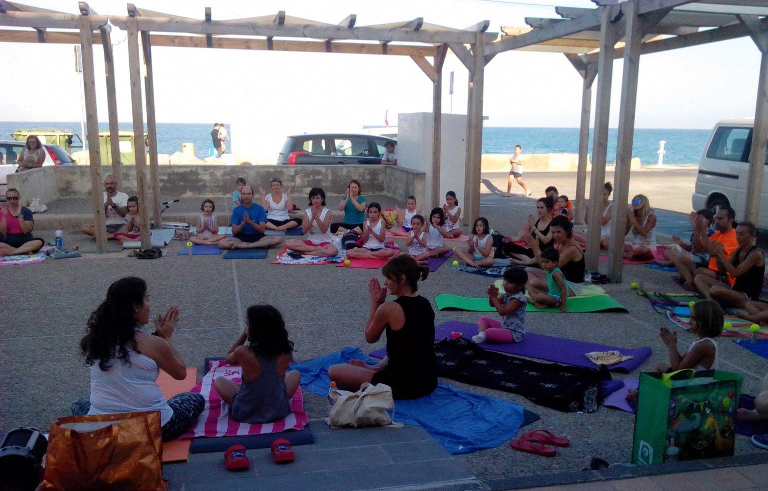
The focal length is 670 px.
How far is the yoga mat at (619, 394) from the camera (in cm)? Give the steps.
Edge pixels: (602, 404), (635, 404)
Physical span parallel to the image plane ≈ 23.2 cm
Span in the image = 635 − 602 = 33 px
Distance = focal length × physical span / span in the image = 670 × 23.2 / 33 = 471.0 cm
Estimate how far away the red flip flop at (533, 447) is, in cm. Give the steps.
Edge pixels: (510, 442), (556, 453)
Physical span parallel to the image plane ≈ 28.0 cm
Span in the image = √((556 − 510)² + (453 − 442)²) = 47 px
Distance = focal length × physical span / span in the image = 670 × 28.0 / 47 = 399.1 cm
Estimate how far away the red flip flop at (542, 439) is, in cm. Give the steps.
Edge pixels: (522, 434), (570, 444)
Physical span parallel to the image plane ≈ 29.8 cm
Span in the image = √((570 − 522)² + (444 − 434)²) = 49 px
Distance = focal length × physical span / span in the image = 670 × 29.8 / 49 = 407.5 cm
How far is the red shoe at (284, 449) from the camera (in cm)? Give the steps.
Edge pixels: (282, 438), (282, 463)
Physical span parallel to the image plane ≈ 14.2 cm
Span in the image = 463 − 438 = 25 px
Distance = focal length × physical span / span in the image = 670 × 14.2 / 25 = 380.6 cm
